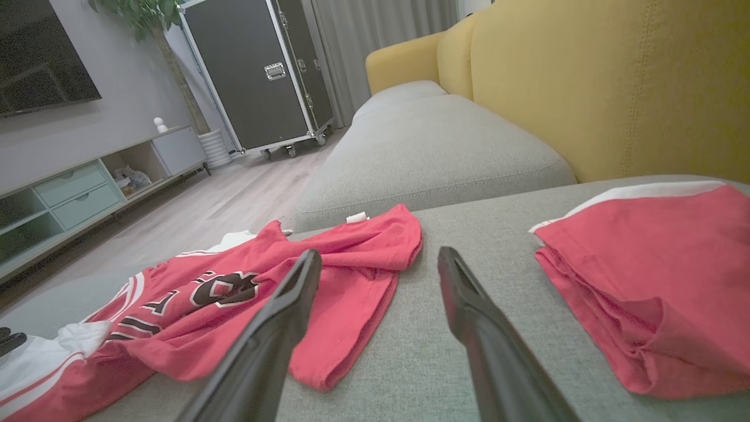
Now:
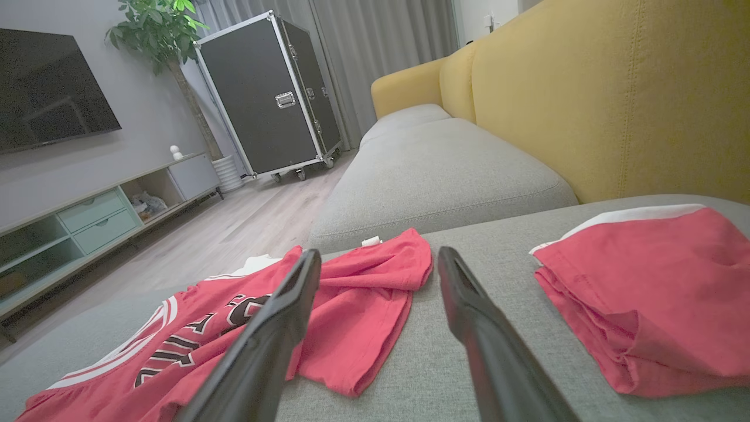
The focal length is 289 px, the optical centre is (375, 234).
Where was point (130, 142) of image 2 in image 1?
[111, 112]
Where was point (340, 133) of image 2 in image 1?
[332, 109]
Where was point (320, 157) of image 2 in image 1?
[311, 133]
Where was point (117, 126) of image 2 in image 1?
[97, 96]
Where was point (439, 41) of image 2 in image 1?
[437, 13]
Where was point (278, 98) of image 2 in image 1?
[267, 69]
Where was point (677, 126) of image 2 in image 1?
[688, 102]
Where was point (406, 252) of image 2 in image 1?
[394, 229]
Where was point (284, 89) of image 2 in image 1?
[274, 59]
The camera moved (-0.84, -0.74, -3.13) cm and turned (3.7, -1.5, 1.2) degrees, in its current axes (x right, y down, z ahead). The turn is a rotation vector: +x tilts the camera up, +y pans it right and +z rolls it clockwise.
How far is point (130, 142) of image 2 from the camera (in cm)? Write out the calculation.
In image 1: (111, 112)
Lens distortion: too large to triangulate
Depth by eye: about 238.4 cm
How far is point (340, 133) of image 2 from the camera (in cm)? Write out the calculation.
In image 1: (332, 109)
Lens distortion: small
With the camera's turn undone = (332, 109) rotated by (-3.7, 1.5, -1.2) degrees = (338, 132)
Shift in x = 338 - 340 = -2 px, too small to triangulate
Depth by eye: about 335.9 cm
